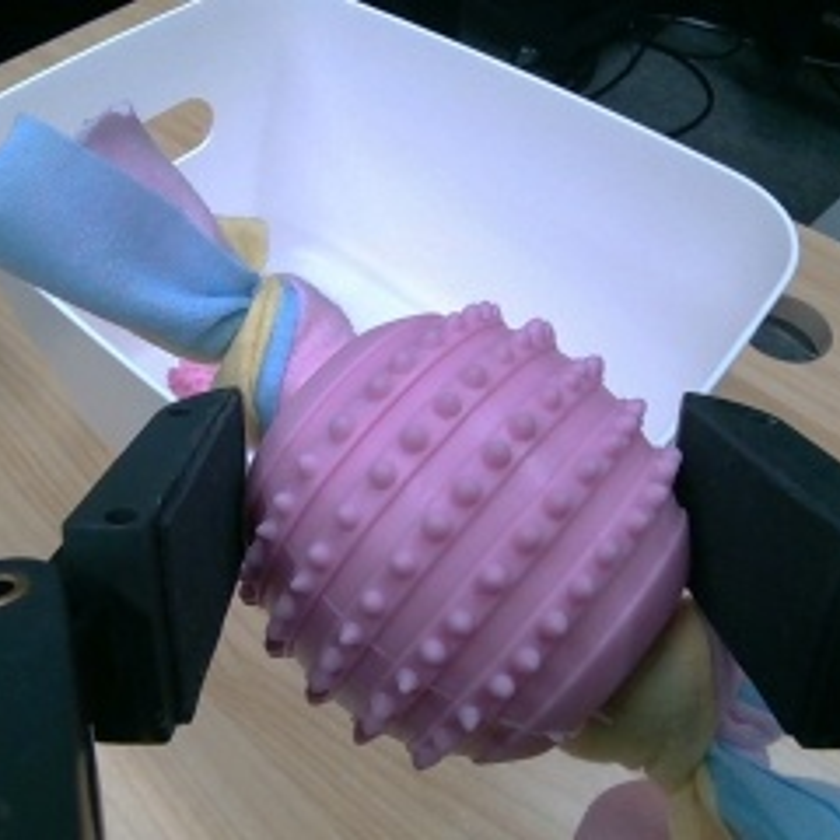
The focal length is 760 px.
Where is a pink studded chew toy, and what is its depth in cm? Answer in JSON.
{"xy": [463, 575], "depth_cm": 8.2}
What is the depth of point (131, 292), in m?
0.102
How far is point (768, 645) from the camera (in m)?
0.078
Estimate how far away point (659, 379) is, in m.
0.307
